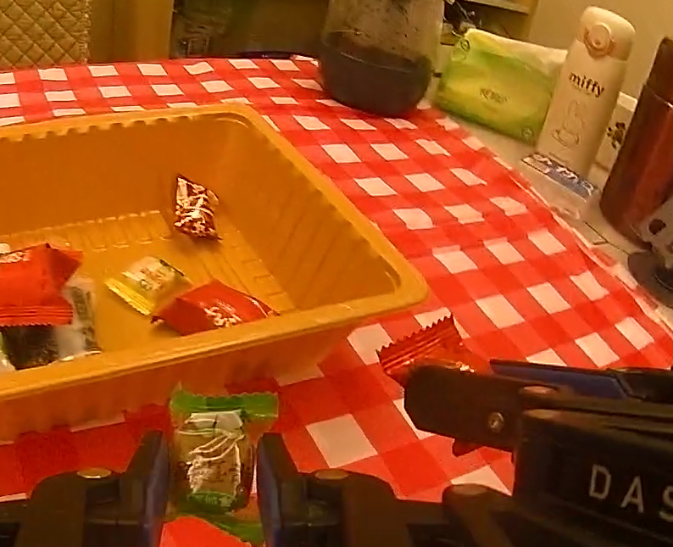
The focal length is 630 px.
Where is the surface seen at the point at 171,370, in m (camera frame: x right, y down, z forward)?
(-0.072, 0.043, 0.269)

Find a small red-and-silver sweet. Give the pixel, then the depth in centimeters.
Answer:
(195, 204), 40.5 centimeters

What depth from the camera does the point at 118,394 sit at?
26.5 cm

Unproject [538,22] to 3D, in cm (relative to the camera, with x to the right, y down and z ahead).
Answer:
(51.9, -60.8, 142.1)

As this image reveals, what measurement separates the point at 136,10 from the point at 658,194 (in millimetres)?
1033

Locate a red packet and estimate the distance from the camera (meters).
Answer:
(25, 282), 0.266 meters

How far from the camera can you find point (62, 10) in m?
1.058

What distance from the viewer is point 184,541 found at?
0.794 feet

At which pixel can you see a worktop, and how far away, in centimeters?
[445, 230], 49.4 centimeters

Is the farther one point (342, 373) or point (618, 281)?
point (618, 281)

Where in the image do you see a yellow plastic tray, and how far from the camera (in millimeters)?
(301, 179), 380 millimeters

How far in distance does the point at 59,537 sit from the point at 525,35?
160.9 cm

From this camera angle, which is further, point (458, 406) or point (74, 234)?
point (74, 234)

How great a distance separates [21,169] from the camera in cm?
35.3

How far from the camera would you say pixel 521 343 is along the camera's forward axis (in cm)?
41.0

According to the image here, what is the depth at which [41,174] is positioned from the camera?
0.361 metres

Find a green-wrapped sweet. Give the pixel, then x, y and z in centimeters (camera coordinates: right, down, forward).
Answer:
(216, 454), at (-2.7, 4.2, 14.0)

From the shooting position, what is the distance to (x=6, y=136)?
0.340 metres

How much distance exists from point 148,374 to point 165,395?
3.2 centimetres

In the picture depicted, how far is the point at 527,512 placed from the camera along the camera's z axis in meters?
0.090

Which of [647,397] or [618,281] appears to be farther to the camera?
[618,281]

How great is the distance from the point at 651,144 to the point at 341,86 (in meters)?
0.327
